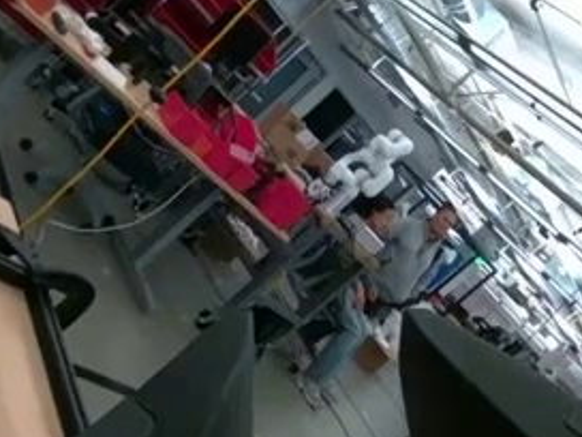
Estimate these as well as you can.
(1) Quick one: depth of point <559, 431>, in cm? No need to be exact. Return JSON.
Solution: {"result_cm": 7}
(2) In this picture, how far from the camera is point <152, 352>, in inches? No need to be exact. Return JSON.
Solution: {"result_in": 109}
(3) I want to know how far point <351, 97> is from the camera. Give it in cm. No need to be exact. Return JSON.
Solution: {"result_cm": 499}
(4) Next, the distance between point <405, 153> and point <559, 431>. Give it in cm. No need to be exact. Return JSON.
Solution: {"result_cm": 341}
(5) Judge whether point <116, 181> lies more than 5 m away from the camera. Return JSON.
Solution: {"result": false}
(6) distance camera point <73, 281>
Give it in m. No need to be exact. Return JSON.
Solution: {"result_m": 0.76}
